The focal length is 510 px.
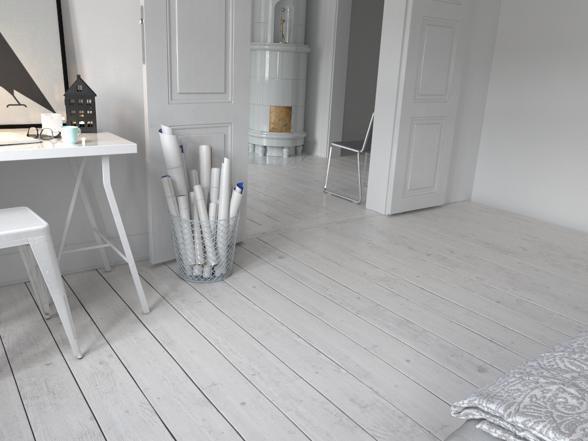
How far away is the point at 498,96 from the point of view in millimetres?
4356

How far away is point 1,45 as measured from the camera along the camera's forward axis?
2204mm

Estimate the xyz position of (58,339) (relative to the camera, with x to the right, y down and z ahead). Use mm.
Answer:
(-958, 489, 2069)

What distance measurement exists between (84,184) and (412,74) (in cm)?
241

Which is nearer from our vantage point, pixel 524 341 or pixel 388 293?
pixel 524 341

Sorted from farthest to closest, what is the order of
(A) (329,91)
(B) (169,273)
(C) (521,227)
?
(A) (329,91), (C) (521,227), (B) (169,273)

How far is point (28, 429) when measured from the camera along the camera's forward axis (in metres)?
1.56

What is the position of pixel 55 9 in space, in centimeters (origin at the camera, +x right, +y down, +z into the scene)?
(-108, -94, 230)

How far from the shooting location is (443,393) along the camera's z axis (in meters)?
1.84

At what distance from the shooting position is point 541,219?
13.7ft

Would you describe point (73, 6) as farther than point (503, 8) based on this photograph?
No

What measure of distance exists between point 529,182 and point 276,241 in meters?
2.30

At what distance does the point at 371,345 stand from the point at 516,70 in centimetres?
310

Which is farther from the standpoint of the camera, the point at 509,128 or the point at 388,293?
the point at 509,128

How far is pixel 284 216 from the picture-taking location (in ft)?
12.8

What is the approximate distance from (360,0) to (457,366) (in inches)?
248

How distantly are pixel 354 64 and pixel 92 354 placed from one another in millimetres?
6296

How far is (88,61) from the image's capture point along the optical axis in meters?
2.48

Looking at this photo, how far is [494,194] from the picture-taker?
4.51 metres

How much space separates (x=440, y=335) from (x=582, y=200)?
7.81ft

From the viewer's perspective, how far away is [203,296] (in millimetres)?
2500

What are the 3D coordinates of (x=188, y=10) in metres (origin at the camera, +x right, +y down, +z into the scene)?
(-0.54, -1.06, 2.59)

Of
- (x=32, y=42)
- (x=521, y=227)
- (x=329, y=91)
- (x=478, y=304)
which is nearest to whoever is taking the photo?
(x=32, y=42)
